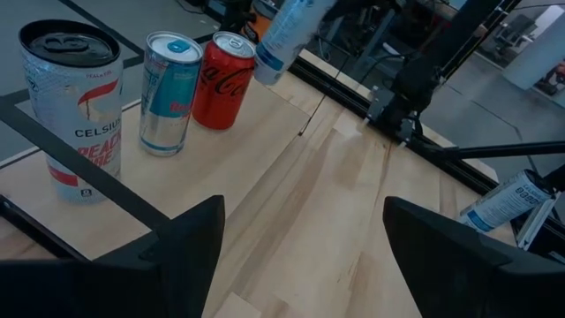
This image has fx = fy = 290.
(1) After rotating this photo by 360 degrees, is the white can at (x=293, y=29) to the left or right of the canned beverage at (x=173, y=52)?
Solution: Right
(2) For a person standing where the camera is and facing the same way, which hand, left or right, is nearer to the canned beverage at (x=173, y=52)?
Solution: Left
